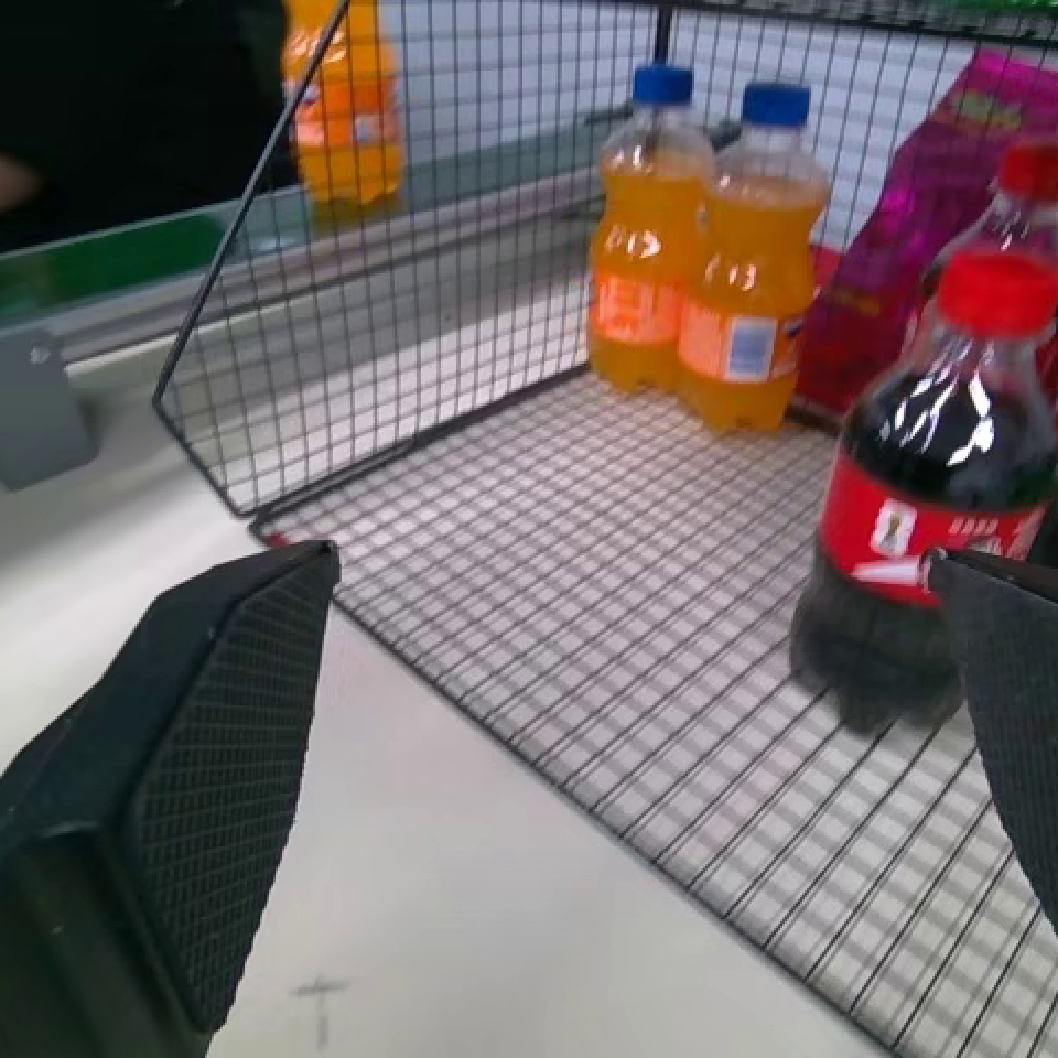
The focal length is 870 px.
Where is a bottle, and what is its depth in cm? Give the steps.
Pixel: (754, 287)
Edge pixels: (725, 427), (791, 83)
Size in pixels = √((791 - 725)² + (427 - 83)²) = 350 px
Real size ≈ 16.1 cm
Depth = focal length · real size / size in pixels = 870 · 16.1 / 350 = 40.0 cm
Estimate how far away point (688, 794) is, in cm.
28.3
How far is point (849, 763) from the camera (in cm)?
29.5
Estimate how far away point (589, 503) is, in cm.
41.4
